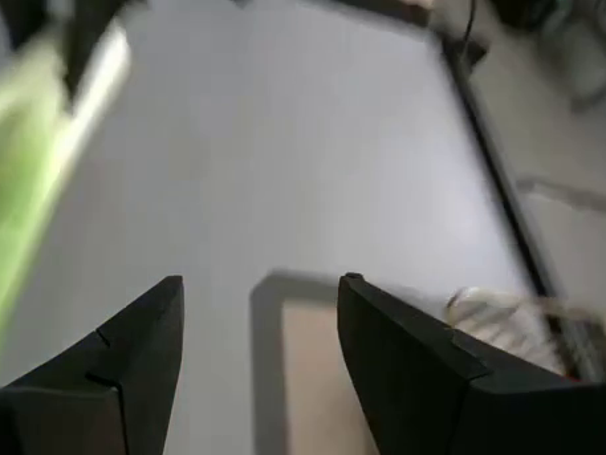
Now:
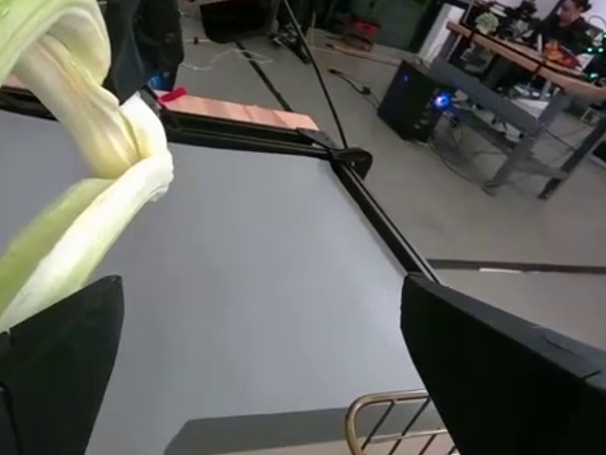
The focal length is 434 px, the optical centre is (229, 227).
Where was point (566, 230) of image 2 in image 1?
out of view
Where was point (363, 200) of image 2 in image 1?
[467, 96]
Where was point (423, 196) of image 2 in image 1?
[501, 99]
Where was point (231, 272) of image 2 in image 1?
[325, 142]
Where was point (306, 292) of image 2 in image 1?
[392, 178]
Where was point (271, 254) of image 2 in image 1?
[365, 132]
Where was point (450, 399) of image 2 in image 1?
on the gripper
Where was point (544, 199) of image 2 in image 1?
out of view
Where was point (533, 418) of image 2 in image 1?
on the gripper
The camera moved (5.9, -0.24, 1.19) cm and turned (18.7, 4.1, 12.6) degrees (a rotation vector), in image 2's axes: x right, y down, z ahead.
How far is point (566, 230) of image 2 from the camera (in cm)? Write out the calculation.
In image 1: out of view, so can't triangulate
Depth by eye ≈ 293.0 cm
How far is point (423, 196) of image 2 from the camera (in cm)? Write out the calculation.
In image 1: (501, 99)
Lens distortion: small
With the camera's turn undone = (501, 99) rotated by (-18.7, -4.1, -12.6) degrees = (430, 198)
Shift in x = 430 − 423 = 7 px, too small to triangulate
Depth by eye ≈ 273.5 cm
